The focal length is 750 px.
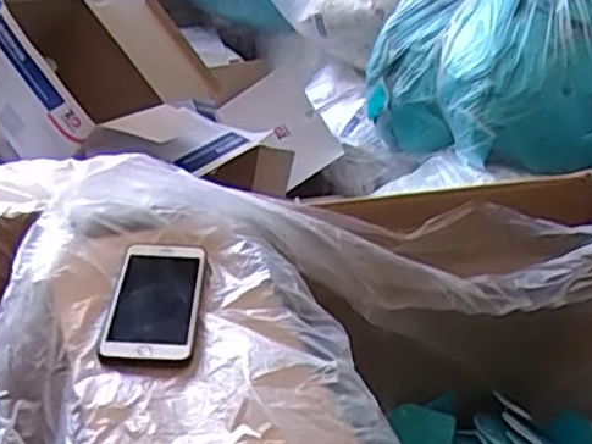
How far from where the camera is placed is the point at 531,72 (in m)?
1.363

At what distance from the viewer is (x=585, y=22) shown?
4.569 feet

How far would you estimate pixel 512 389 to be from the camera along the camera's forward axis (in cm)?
119.5

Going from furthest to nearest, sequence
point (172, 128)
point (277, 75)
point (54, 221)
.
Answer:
point (277, 75) → point (172, 128) → point (54, 221)

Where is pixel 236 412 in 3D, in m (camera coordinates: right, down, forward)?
(-0.045, 0.144, 0.567)

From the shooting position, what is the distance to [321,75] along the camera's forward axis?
197.0cm

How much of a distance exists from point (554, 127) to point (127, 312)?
0.947 meters

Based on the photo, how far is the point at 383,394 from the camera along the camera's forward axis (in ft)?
3.807

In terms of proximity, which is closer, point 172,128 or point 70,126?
point 70,126

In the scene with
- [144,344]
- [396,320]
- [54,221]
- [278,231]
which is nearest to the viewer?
[144,344]

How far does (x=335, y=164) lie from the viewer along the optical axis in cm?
172.8

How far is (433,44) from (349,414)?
3.591 feet

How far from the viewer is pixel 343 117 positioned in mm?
1813

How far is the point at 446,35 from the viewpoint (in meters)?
1.530

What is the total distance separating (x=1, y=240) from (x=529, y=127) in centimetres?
93.7

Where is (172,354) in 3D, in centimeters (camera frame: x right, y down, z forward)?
(-10.5, 11.3, 63.9)

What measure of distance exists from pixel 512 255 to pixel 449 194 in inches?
4.65

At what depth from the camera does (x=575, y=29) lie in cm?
138.3

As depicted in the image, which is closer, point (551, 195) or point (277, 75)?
point (551, 195)

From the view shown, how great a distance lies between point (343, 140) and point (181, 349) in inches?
45.24

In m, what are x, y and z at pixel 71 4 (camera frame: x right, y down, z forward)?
(-0.427, -0.414, 1.424)

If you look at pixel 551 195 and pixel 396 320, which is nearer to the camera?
pixel 396 320

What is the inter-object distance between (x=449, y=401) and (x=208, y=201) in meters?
0.600
